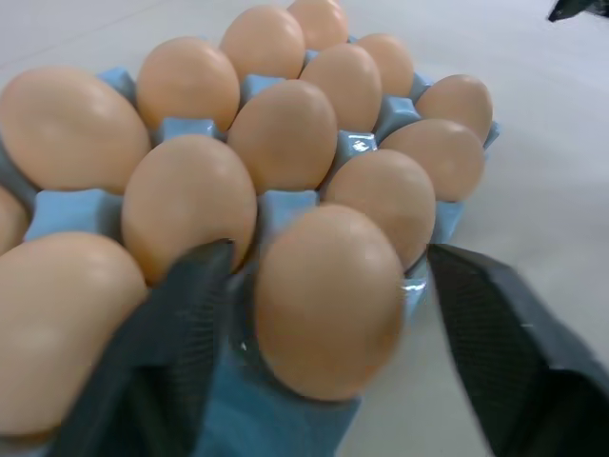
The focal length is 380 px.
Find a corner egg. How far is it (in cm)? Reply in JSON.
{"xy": [188, 194], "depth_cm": 10.1}
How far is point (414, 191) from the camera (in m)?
0.119
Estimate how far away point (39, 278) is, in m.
0.078
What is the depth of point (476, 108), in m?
0.169
